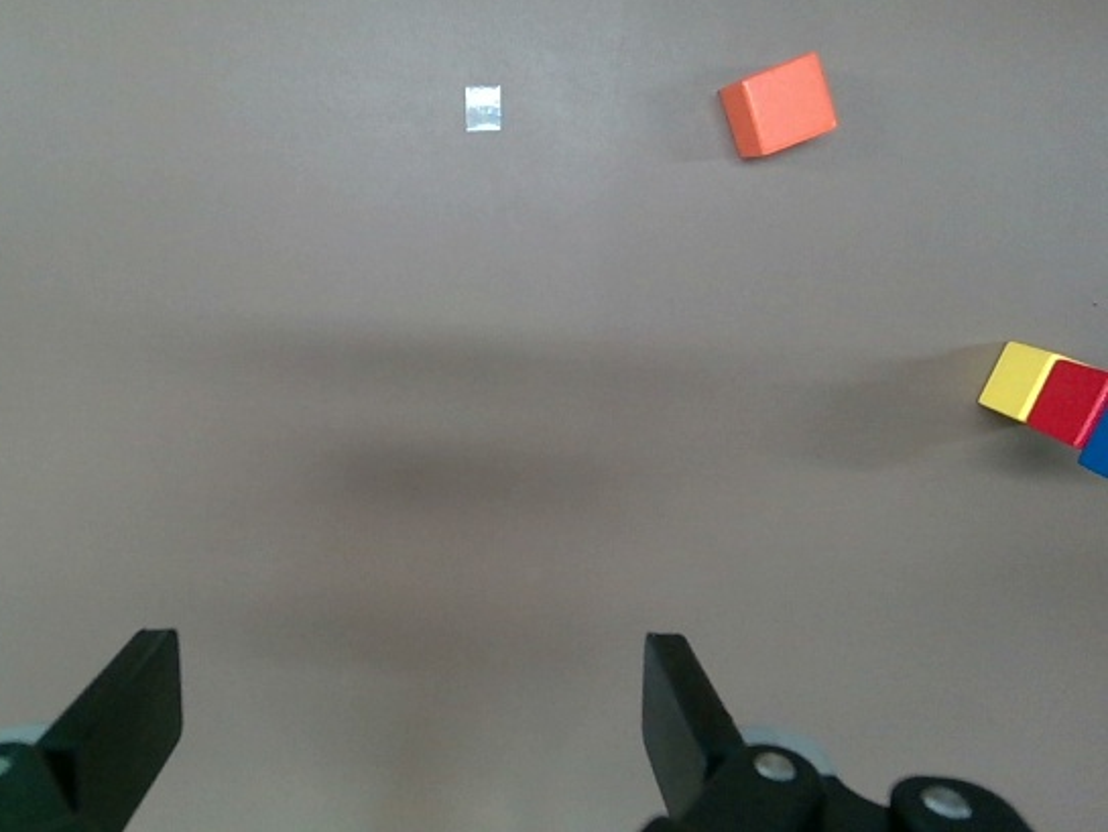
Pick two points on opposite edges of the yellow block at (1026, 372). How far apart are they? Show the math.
Actual span: about 4.9 cm
Opposite edges: (1006, 414), (1038, 348)
Apparent span = sqrt((1038 - 1006)^2 + (414 - 348)^2) = 73 px
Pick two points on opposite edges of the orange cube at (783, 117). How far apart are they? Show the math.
Actual span: about 4.9 cm
Opposite edges: (766, 70), (793, 145)
Apparent span = sqrt((793 - 766)^2 + (145 - 70)^2) = 80 px
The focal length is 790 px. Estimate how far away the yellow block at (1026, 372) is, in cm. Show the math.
Distance from the camera = focal length * actual span / apparent span = 790 * 4.9 / 73 = 53.0 cm
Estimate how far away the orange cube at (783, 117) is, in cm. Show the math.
Distance from the camera = focal length * actual span / apparent span = 790 * 4.9 / 80 = 48.4 cm
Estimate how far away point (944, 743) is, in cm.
62.6
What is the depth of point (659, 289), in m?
0.563
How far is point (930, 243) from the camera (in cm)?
55.1
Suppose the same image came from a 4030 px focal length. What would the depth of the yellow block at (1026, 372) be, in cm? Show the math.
Distance from the camera = focal length * actual span / apparent span = 4030 * 4.9 / 73 = 270.5 cm
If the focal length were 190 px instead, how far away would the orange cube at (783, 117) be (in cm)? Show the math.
Distance from the camera = focal length * actual span / apparent span = 190 * 4.9 / 80 = 11.6 cm
